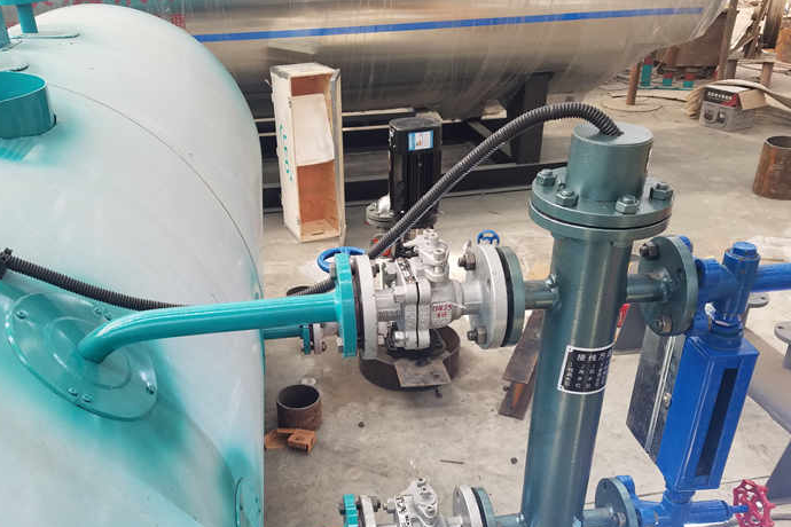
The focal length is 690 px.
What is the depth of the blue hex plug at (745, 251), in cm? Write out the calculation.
Edges: (729, 249), (759, 258)
Physical size ≈ 3.5 cm
Size in pixels = √((759 − 729)² + (258 − 249)²) = 31 px
Distance from the camera = focal length × physical size / size in pixels = 690 × 3.5 / 31 = 77.9 cm
